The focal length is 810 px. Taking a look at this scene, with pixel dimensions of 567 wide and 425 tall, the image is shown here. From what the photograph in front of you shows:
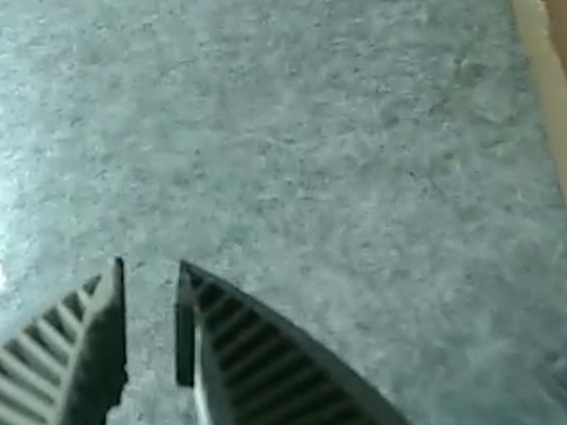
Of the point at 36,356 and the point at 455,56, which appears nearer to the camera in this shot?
the point at 36,356

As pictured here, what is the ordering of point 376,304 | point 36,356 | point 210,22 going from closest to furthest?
1. point 36,356
2. point 376,304
3. point 210,22

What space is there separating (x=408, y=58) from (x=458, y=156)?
5.2 cm

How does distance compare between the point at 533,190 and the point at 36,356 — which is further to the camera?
the point at 533,190

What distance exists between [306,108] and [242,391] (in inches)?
8.24

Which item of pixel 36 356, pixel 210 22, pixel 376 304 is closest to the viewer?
pixel 36 356

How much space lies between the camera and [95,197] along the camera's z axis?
0.294 m

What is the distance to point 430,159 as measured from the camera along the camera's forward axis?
272 mm

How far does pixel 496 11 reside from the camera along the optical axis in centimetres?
31.0

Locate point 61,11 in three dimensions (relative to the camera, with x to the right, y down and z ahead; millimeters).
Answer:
(-104, -94, 365)

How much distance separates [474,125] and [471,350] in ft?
0.269

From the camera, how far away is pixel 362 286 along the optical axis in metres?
0.250

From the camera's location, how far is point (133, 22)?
1.153 ft

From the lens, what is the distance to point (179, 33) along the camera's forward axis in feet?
1.117

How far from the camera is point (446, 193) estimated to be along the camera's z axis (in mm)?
263

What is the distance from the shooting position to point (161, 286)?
0.267 m

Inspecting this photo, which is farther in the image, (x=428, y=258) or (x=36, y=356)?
(x=428, y=258)

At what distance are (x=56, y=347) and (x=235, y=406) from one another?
0.025 metres

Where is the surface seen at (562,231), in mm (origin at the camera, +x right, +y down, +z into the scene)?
(82, 5, 250)

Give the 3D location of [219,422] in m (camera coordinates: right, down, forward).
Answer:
(-0.008, 0.025, 0.097)

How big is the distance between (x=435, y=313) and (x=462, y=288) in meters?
0.011

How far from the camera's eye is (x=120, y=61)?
1.104 ft

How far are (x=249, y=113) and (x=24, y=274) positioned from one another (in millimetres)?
101
